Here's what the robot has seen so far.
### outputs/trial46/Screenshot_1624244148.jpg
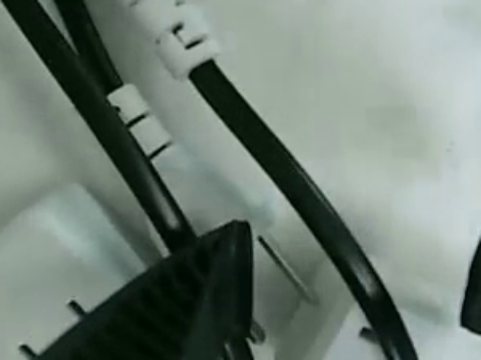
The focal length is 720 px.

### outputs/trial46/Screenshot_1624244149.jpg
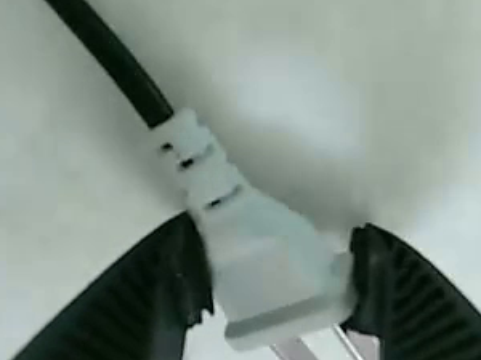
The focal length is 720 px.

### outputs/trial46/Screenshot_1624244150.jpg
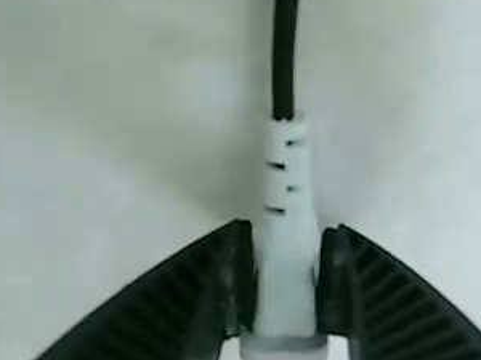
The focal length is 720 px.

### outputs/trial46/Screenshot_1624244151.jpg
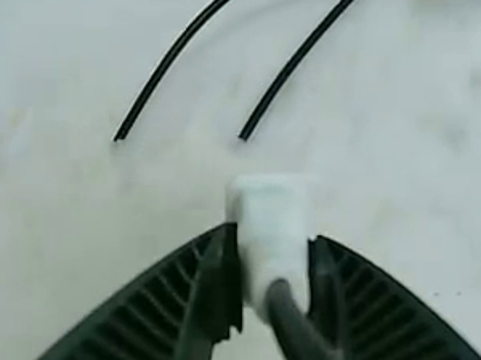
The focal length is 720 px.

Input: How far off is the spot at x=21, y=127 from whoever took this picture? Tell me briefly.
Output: It's roughly 26.0 centimeters from the lens.
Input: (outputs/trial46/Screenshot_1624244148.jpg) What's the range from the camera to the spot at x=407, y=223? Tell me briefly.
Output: It's about 14.2 centimeters away.
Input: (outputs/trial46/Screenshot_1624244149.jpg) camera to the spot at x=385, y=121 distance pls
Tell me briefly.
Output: It's 11.2 centimeters away.
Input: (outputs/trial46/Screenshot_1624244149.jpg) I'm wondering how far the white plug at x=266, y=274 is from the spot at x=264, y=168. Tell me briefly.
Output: Somewhere around 1.7 centimeters.
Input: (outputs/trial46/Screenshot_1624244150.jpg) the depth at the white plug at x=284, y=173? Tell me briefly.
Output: Its depth is about 11.7 centimeters.
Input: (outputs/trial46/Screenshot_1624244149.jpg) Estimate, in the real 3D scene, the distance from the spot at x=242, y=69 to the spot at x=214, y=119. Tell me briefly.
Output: Just about 1.0 centimeters.
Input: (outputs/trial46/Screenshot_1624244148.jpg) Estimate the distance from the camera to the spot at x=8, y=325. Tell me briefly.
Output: Looks like 12.7 centimeters.
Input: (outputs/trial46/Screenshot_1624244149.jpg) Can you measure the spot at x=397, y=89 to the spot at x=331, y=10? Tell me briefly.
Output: I get 1.6 centimeters.
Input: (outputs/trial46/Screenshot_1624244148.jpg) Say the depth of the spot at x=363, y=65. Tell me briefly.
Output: Estimated at 13.6 centimeters.
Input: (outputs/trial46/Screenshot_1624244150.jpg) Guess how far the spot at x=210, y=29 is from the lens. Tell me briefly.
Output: Around 11.0 centimeters.
